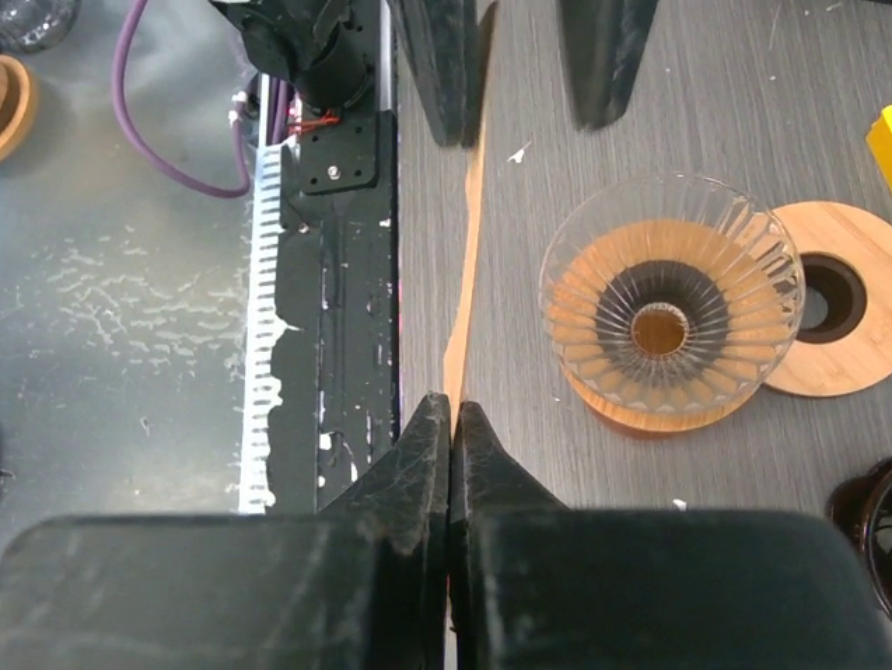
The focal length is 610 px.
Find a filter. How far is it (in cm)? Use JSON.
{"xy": [671, 269], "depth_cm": 28.0}
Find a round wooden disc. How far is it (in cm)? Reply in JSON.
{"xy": [828, 369], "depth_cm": 35.8}
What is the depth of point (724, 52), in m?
0.445
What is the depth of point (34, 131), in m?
0.622
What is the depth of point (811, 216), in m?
0.372
